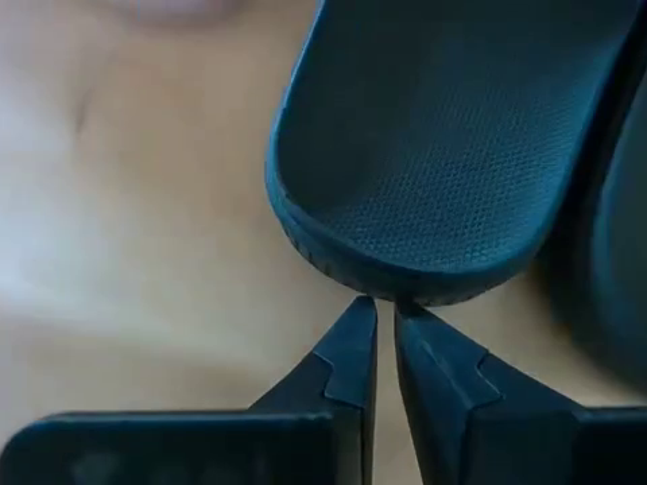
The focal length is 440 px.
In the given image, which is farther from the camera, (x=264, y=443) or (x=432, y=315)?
(x=432, y=315)

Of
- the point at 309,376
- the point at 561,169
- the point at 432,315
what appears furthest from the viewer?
the point at 561,169

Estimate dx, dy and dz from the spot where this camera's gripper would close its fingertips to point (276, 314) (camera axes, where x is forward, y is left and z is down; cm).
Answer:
(2.2, 3.2, 0.2)

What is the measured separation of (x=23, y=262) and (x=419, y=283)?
0.12m

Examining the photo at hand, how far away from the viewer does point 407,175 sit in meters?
0.11

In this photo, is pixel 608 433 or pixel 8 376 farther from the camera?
pixel 8 376

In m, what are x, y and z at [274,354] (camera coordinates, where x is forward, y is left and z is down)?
(0.129, 0.014, 0.033)

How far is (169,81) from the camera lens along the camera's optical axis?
0.14 meters

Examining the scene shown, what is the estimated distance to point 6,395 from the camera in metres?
0.13

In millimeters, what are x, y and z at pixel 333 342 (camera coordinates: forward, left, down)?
(80, -2, 18)

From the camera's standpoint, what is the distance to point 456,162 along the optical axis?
0.366 feet

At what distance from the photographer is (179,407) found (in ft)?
0.42

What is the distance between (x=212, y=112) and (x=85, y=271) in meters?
0.06

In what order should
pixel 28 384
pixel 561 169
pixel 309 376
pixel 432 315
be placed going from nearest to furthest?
pixel 309 376 < pixel 432 315 < pixel 561 169 < pixel 28 384

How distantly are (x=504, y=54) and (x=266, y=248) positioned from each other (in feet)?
0.30

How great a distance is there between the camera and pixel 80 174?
143 mm

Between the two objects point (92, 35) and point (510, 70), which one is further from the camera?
point (92, 35)

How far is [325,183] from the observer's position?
0.11 metres

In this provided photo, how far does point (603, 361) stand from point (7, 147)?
0.19m

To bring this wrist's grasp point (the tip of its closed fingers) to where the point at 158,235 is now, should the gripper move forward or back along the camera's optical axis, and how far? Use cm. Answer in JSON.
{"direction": "forward", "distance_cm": 2.9}

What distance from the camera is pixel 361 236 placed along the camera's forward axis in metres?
0.10

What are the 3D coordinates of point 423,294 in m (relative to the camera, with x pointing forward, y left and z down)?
(0.105, -0.024, 0.013)

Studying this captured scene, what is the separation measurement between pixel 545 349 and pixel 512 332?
10 millimetres

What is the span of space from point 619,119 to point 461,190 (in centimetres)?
6.3

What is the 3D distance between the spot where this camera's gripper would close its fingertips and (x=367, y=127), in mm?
50

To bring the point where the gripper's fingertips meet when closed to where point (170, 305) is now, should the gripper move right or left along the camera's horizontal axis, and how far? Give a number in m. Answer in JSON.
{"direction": "left", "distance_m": 0.064}

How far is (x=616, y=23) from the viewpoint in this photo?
125mm
